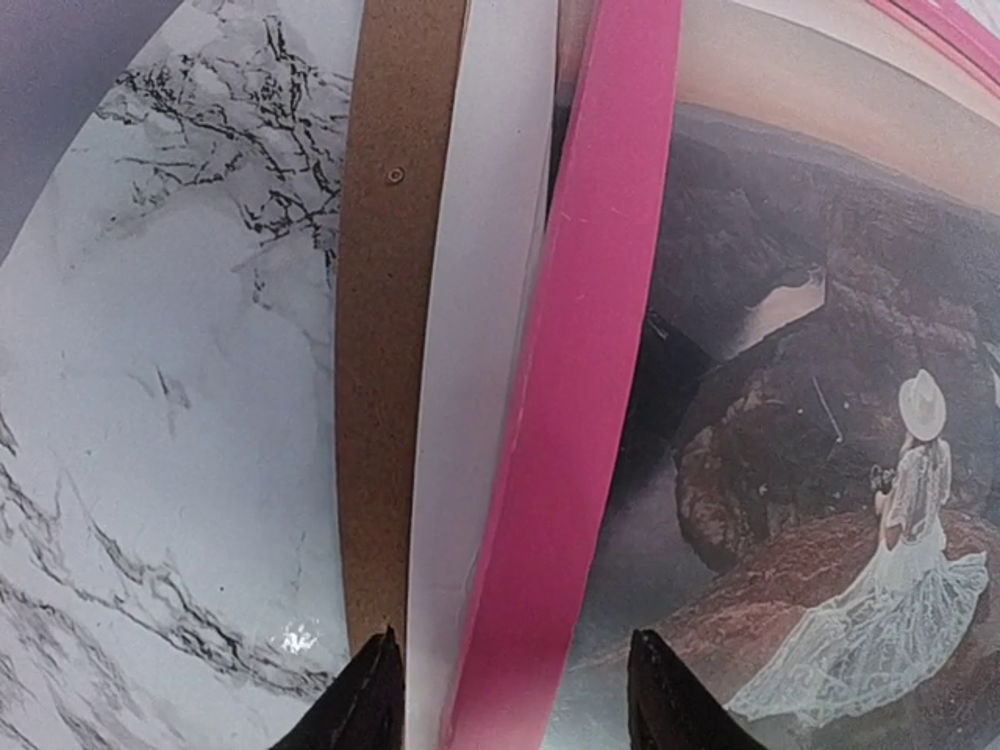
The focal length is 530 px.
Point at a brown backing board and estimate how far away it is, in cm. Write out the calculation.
Pixel: (411, 39)
Endpoints: (336, 318), (424, 327)
Size in the image = sqrt((424 - 336)**2 + (327 - 318)**2) = 88 px
Physical size ~ 2.1 cm
Distance from the camera = focal length * physical size / size in the image = 530 * 2.1 / 88 = 12.6 cm
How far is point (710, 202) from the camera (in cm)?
13.3
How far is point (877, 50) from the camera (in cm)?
14.5
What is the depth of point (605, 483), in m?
0.100
